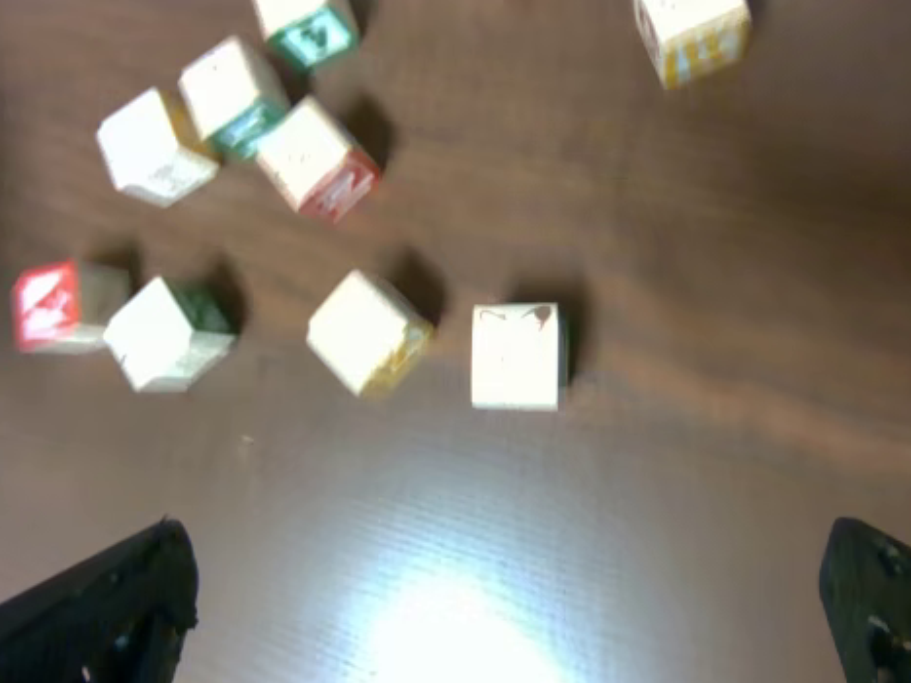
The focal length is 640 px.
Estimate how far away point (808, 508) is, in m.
0.22
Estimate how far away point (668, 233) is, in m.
0.24
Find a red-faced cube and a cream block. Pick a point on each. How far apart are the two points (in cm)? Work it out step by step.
Red-faced cube: at (71, 295), depth ≈ 26.3 cm
Cream block: at (158, 159), depth ≈ 25.7 cm
Offset in the image plane ≈ 6.8 cm
Depth offset = 26.3 - 25.7 = 0.6 cm
Distance = √(offset in the image plane² + depth offset²) = √(6.8² + 0.6²) = 6.8 cm
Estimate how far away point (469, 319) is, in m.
0.25
